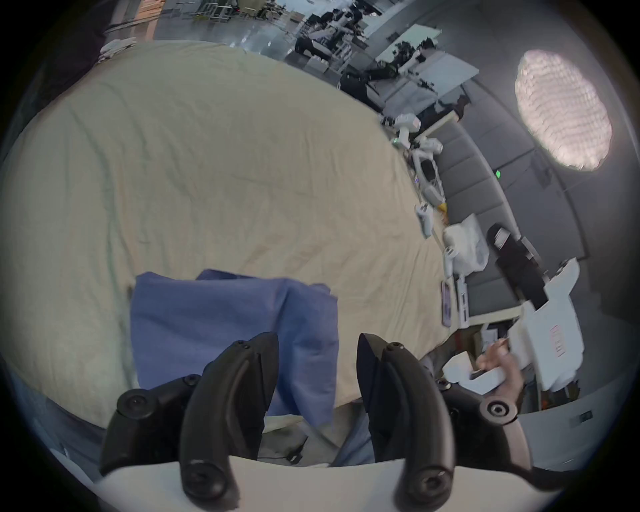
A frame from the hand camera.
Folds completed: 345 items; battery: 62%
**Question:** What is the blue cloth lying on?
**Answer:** A pale, cream-coloured sheet

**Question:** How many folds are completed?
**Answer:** 345 items have been folded.

**Question:** does the point at 182,324 exceed 10 in in distance from the camera
**Answer:** No

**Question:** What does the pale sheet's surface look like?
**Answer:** It is plain with soft wrinkles and creases.

**Question:** Distance from the point located at 235,328 to the point at 278,212? Answer in a sentence.
**Answer:** I get 7.2 in.

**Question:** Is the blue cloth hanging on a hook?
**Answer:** No, it is lying on the pale sheet.

